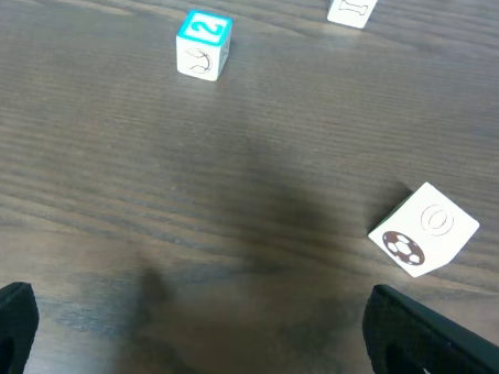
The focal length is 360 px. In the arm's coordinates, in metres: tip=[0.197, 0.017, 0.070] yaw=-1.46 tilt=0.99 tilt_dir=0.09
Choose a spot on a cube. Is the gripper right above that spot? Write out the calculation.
Cube: at (426, 230)
Going straight down, the gripper lands at: (189, 338)
Error right in the picture ≈ 0.109 m
Error up in the picture ≈ 0.043 m
Picture right, in the arm's axes = (cos(yaw), sin(yaw)) = (cos(-1.46), sin(-1.46)) = (0.111, -0.994)
Picture up, in the arm's axes = (-sin(yaw), cos(yaw)) = (0.994, 0.111)
Move = error right · picture right + error up · picture up = 0.109 · (0.111, -0.994) + 0.043 · (0.994, 0.111) = (0.055, -0.104) m
Goal = tip + move = (0.197, 0.017) + (0.055, -0.104) = (0.252, -0.087) m
Distance to move = √(0.055² + (-0.104)²) = 0.118 m
Lined up (within 0.02 m)? 0.118 ≥ 0.02, so no
